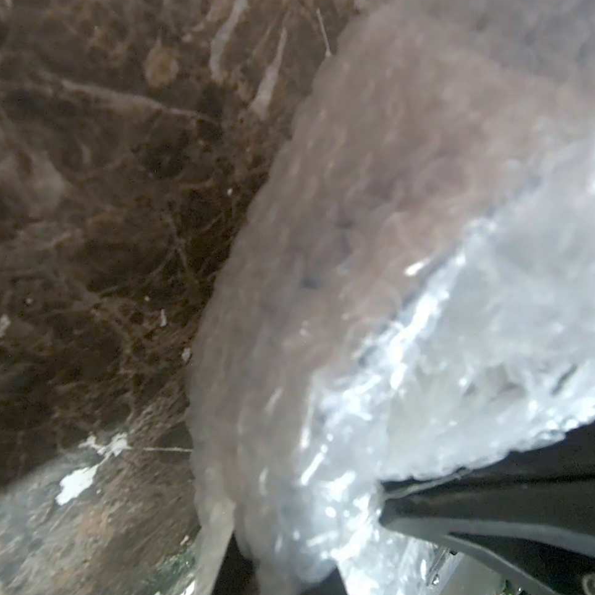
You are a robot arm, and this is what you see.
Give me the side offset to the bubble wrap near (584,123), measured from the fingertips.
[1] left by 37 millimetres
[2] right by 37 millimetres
2

